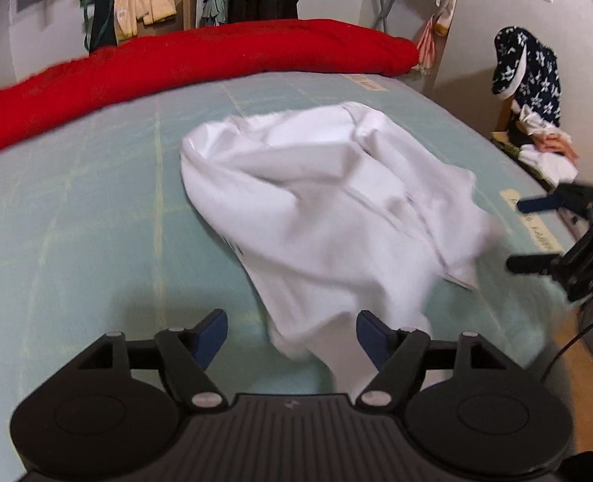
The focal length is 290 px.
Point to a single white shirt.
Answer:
[333, 218]

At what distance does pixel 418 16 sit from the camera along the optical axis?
1.547 m

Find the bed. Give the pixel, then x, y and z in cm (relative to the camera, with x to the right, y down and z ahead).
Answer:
(102,203), at (-24.4, -4.9, 30.3)

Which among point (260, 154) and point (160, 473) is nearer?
point (160, 473)

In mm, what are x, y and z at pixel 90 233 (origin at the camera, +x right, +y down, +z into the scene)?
(-234, -11, 268)

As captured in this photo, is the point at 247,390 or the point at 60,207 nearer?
the point at 247,390

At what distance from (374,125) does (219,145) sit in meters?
0.236

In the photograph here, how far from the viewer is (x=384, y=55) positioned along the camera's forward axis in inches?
29.55

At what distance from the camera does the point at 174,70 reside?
53.8cm

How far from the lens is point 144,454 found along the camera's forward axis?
0.124 feet

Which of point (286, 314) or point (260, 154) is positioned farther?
point (260, 154)

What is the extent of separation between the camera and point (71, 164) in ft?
1.189

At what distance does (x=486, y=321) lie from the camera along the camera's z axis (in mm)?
246

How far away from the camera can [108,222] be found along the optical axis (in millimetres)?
282

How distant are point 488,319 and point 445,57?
77.36 inches

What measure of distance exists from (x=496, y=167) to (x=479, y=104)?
4.250 feet

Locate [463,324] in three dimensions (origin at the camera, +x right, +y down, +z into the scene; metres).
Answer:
(0.164, 0.080, 0.241)

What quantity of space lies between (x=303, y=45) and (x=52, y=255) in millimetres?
750

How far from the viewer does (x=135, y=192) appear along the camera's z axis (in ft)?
1.050
